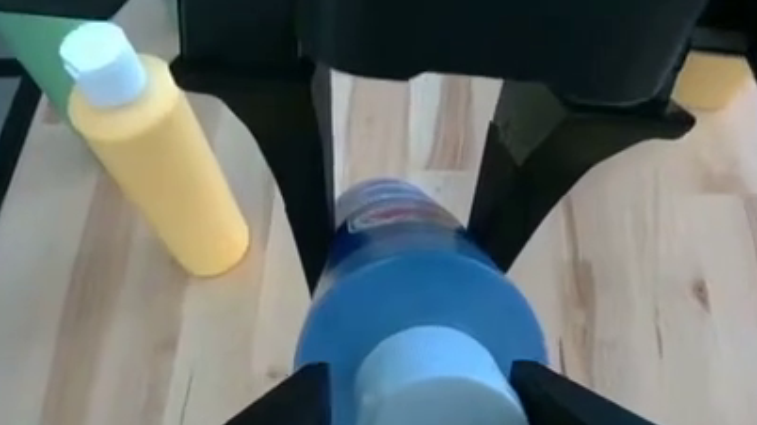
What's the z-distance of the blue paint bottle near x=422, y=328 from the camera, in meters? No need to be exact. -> I'd estimate 0.11 meters.
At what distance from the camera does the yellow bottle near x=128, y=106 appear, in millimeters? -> Depth: 257 millimeters.
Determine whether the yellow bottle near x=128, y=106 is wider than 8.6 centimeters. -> Nope.
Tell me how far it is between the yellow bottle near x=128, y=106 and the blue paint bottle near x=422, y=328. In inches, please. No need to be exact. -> Best guess: 8 inches.
